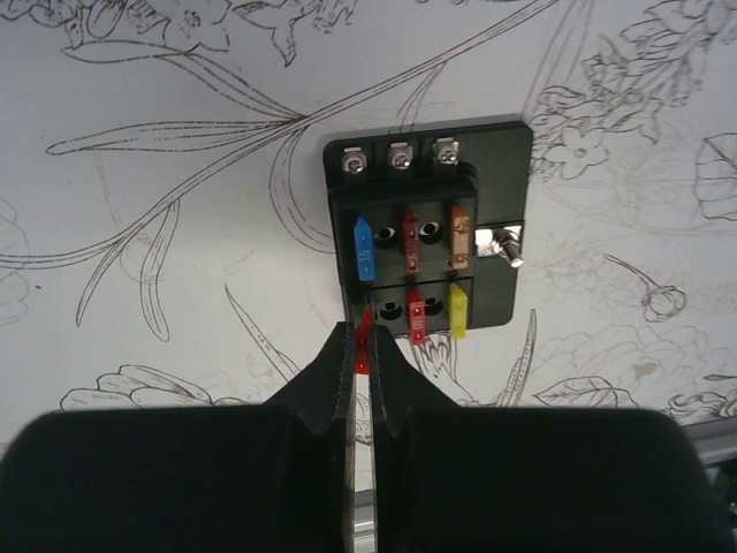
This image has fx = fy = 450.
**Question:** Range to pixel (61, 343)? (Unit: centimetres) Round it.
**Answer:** 19 cm

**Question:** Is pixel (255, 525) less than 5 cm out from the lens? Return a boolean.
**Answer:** true

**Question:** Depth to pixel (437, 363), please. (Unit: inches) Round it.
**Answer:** 8 in

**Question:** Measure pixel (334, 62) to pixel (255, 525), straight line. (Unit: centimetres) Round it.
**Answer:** 13 cm

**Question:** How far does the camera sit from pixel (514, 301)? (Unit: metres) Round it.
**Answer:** 0.19 m

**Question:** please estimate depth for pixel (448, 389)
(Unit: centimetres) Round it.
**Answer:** 22 cm

